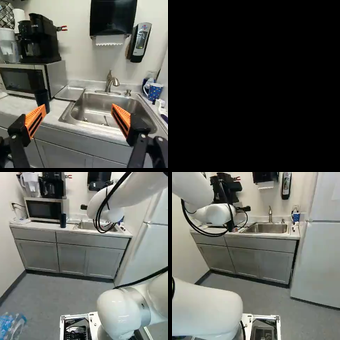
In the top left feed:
Q: Straight-line distance, the brush at 166,118 to the dark cup at 42,99?
A: about 0.782 m
Q: Straight-line distance, the sink at 90,123 to the blue dotted mug at 154,92?
A: about 0.614 m
Q: Straight-line distance, the microwave at 25,78 to the shallow metal tray at 70,92?
A: about 0.427 m
